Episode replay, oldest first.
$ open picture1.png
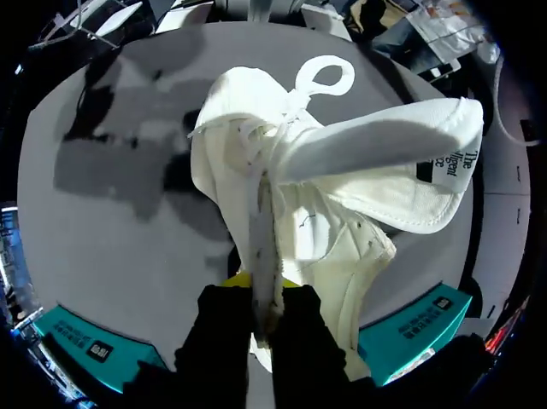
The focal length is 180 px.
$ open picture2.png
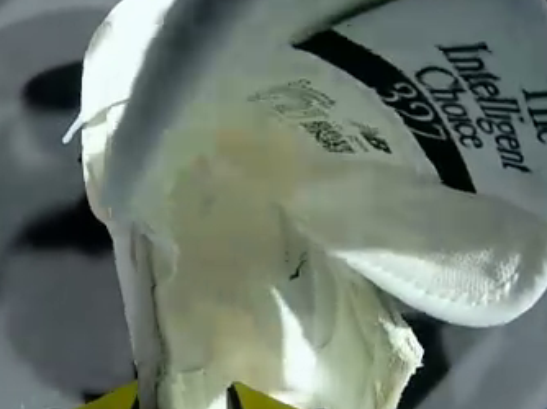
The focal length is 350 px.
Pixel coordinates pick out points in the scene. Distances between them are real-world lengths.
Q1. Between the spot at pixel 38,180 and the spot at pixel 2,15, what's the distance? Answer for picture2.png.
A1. 14.5 cm

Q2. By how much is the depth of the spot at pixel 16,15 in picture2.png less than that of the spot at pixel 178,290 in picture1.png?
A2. 4.6 cm

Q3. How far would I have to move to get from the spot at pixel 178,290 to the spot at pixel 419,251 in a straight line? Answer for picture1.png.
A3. 46.2 cm

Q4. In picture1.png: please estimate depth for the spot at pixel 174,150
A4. 20.9 cm

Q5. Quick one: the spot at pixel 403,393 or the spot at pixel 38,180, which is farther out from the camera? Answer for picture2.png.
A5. the spot at pixel 403,393

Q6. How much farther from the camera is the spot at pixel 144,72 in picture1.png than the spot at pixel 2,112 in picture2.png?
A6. 3.3 cm

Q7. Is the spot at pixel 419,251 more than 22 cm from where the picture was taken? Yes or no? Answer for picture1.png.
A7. yes

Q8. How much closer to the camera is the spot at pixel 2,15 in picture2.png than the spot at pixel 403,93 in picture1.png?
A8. 9.3 cm

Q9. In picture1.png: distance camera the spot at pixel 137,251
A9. 20.5 cm

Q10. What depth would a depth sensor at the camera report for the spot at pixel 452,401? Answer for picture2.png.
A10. 21.1 cm

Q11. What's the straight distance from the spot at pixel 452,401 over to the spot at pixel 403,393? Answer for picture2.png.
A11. 5.8 cm

